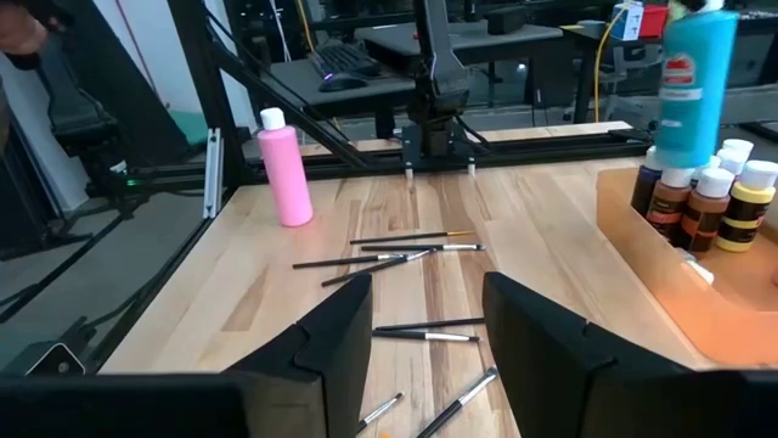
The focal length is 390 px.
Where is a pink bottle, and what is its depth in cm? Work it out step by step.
Pixel: (280, 146)
Endpoints: (271, 109), (296, 225)
Span in the image = sqrt((296 - 271)^2 + (225 - 109)^2) = 119 px
True span ≈ 16.3 cm
Distance from the camera = focal length * true span / span in the image = 390 * 16.3 / 119 = 53.4 cm
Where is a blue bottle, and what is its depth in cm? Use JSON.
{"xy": [700, 34], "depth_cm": 33.0}
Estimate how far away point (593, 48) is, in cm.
213.1
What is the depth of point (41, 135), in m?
2.414
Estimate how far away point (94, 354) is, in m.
0.384
